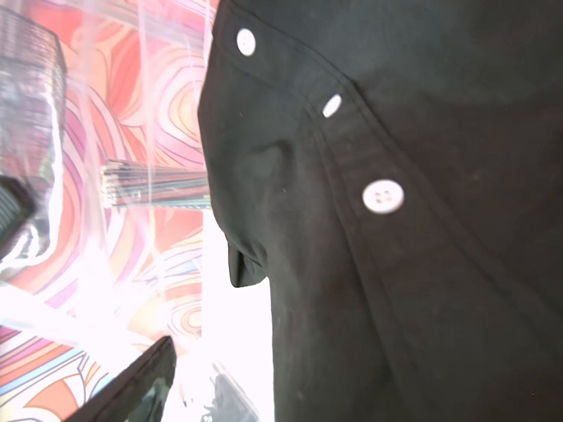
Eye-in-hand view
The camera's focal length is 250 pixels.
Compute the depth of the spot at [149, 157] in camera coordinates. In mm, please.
638
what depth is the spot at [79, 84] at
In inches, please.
23.1
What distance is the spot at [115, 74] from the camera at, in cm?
62.4
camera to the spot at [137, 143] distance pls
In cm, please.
62.9
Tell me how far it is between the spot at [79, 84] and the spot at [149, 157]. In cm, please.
19.5
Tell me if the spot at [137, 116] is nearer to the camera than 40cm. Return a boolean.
False
